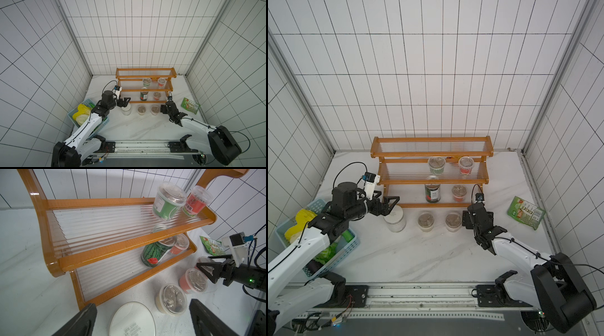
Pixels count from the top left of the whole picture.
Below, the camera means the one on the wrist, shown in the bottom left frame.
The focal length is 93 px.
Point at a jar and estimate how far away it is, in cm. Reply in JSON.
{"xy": [131, 319], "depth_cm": 16.8}
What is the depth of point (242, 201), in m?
0.494
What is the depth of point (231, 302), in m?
0.380
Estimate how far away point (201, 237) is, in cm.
55.1
